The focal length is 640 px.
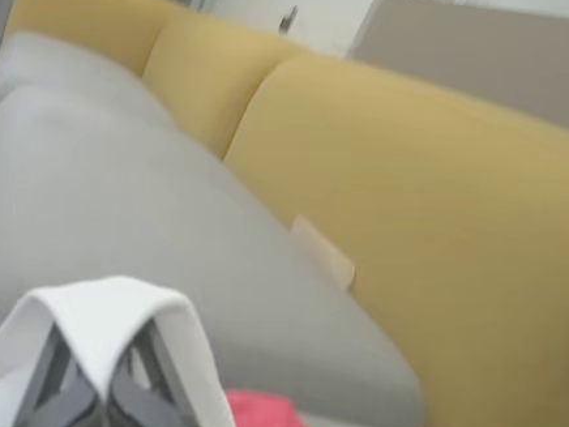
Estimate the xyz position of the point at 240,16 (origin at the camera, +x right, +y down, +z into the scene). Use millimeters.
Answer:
(-200, -868, 2915)

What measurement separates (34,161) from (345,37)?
1.351 meters

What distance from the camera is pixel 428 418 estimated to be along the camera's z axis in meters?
0.888

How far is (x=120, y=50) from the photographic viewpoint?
9.125 feet

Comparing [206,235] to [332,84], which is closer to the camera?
[206,235]

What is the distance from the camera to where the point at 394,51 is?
1.852m

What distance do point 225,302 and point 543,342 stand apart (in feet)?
1.192

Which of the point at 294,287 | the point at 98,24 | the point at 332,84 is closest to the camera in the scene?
the point at 294,287

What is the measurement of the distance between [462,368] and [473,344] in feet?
0.111

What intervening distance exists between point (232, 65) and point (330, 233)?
0.809m

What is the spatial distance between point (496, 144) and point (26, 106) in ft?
2.833

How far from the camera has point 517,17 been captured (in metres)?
1.504

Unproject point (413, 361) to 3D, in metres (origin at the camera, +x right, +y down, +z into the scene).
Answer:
(0.169, 0.204, 0.945)

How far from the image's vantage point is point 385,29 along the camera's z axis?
6.303 ft

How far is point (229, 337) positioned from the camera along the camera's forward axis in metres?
0.694

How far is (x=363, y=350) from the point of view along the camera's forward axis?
0.822 meters

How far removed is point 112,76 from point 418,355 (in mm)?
1651

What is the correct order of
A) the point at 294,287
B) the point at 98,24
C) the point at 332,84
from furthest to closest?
1. the point at 98,24
2. the point at 332,84
3. the point at 294,287

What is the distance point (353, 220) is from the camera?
1.183m

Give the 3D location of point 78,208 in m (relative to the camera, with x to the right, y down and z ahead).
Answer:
(-0.258, -0.009, 0.784)

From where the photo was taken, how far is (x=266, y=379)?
70.4 centimetres
